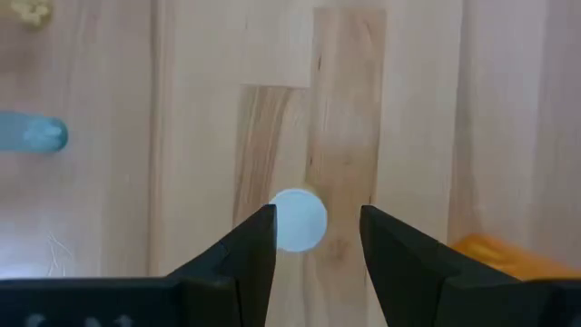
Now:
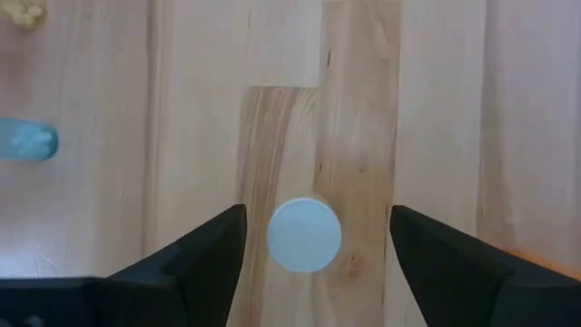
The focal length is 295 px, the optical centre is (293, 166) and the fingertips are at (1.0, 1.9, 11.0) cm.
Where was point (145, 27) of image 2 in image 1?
[148, 28]
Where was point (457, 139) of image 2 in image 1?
[433, 137]
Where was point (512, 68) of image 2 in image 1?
[483, 72]
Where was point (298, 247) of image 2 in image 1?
[289, 232]
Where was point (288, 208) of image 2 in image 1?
[280, 198]
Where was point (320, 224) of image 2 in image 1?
[309, 213]
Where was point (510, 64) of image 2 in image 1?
[482, 68]
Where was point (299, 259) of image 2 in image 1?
[290, 245]
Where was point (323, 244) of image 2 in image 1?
[310, 231]
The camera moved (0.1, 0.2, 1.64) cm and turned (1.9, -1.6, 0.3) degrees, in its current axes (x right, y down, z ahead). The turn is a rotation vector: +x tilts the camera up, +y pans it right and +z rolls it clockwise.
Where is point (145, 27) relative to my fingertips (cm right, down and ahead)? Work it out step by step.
Same point in image 1: (148, 28)
Lens distortion: small
Without the rotation = (148, 28) rotated by (-1.9, 1.6, -0.3) degrees = (159, 42)
Disparity in y = 42 - 27 = 15 px
Pixels from centre = 42 - 166 = -124 px
Depth = (focal length * move down - pixels from centre * move ahead) / disparity = (295 * 0.2 - (-124) * 1.64) / 15 = (59 - (-203.36)) / 15 = 262.36 / 15 = 17.5 cm
Right of the camera = (x - centre x) * depth / focal length = (145 - 293) * 17.5 / 295 = -8.8 cm
Down from the camera = (y - centre y) * depth / focal length = (27 - 166) * 17.5 / 295 = -8.2 cm
Offset = (right, down, depth) - fingertips = (-8.8, -8.2, 17.5) - (1.0, 1.9, 11.0) = (-9.8, -10.1, 6.5) cm
Would the fingertips close on that exact spot? no
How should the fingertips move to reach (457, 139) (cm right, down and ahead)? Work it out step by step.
Same point in image 1: (433, 137)
Lens distortion: small
Without the rotation = (433, 137) rotated by (-1.9, 1.6, -0.3) degrees = (443, 146)
Disparity in x = 443 - 457 = -14 px
Pixels from centre = 443 - 293 = 150 px
Depth = (focal length * move right - pixels from centre * move ahead) / disparity = (295 * 0.1 - 150 * 1.64) / (-14) = (29.5 - 246) / (-14) = -216.5 / (-14) = 15.5 cm
Right of the camera = (x - centre x) * depth / focal length = (457 - 293) * 15.5 / 295 = 8.6 cm
Down from the camera = (y - centre y) * depth / focal length = (139 - 166) * 15.5 / 295 = -1.4 cm
Offset = (right, down, depth) - fingertips = (8.6, -1.4, 15.5) - (1.0, 1.9, 11.0) = (7.6, -3.3, 4.5) cm
Would the fingertips close on that exact spot? no
